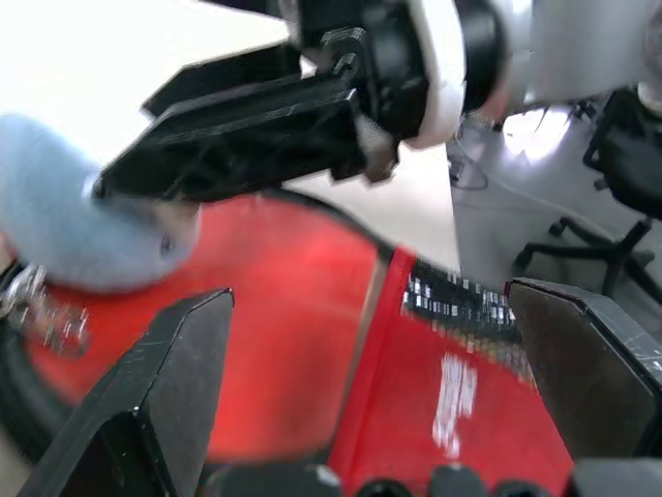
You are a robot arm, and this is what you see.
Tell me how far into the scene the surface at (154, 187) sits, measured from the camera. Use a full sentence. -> The range from the camera to the surface at (154, 187) is 116 mm.
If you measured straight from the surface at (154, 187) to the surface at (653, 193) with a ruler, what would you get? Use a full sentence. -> The surface at (653, 193) lies at a distance from the surface at (154, 187) of about 1120 mm.
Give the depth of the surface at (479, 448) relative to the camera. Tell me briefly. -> The scene depth at the surface at (479, 448) is 148 mm.
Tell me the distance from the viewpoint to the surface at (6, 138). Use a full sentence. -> From the lens, the surface at (6, 138) is about 114 mm away.
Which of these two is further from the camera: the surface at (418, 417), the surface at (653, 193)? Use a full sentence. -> Depth comparison of the surface at (418, 417) and the surface at (653, 193): the farther is the surface at (653, 193).
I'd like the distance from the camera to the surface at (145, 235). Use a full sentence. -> The surface at (145, 235) lies at roughly 142 mm from the camera.
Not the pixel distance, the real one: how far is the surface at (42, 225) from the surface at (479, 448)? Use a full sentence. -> The direct distance between the surface at (42, 225) and the surface at (479, 448) works out to 166 mm.
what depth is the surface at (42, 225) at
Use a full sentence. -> From the viewpoint of this photo, the surface at (42, 225) is 124 mm away.
